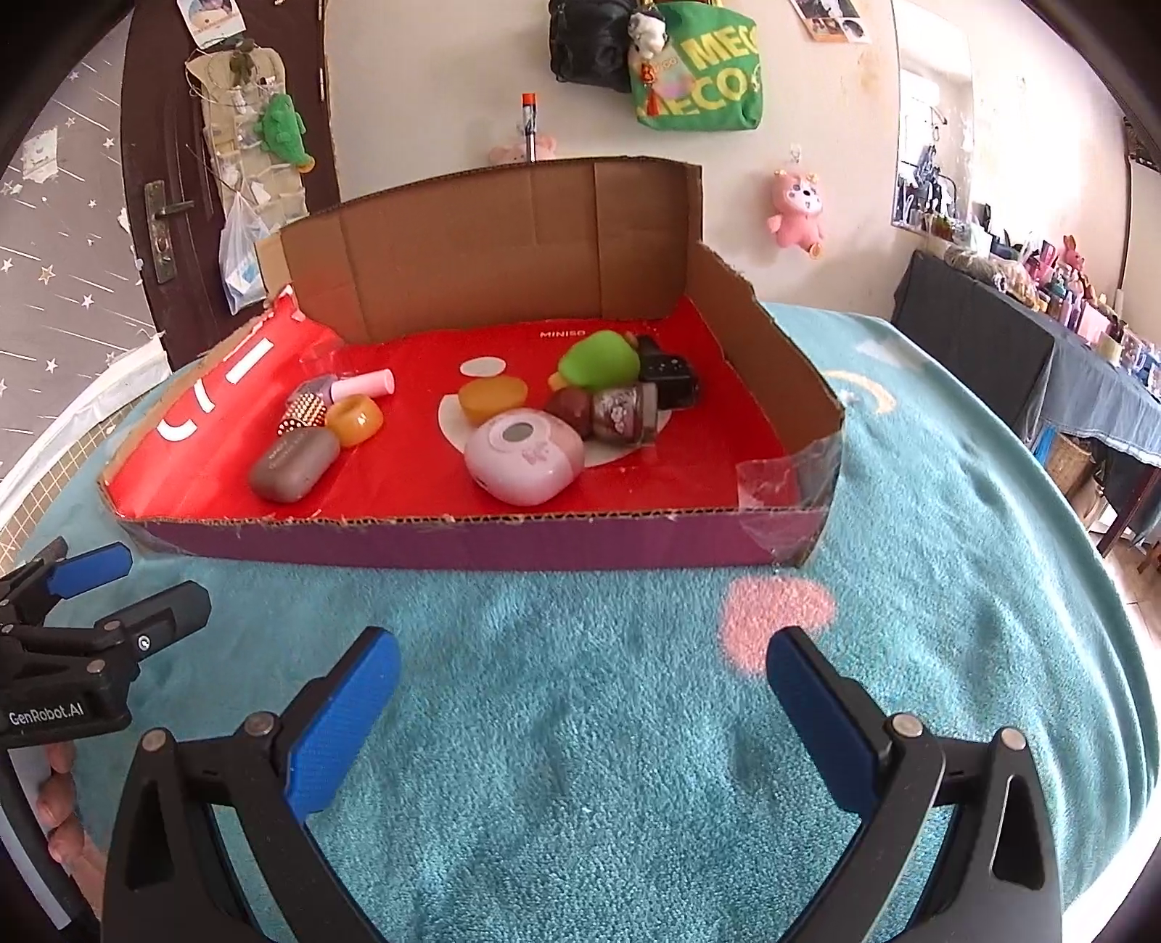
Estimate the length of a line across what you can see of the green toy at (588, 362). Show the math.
True span: about 4.1 cm
Endpoints: (558, 368), (637, 354)
Span in pixels = sqrt((637 - 558)^2 + (368 - 354)^2) = 80 px
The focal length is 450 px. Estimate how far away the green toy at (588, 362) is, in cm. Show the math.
Distance = focal length * true span / span in pixels = 450 * 4.1 / 80 = 23.1 cm
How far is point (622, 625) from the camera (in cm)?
14.9
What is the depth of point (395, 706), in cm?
12.7
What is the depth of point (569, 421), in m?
0.211
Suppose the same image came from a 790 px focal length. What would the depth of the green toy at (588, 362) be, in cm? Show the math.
Distance = focal length * true span / span in pixels = 790 * 4.1 / 80 = 40.5 cm
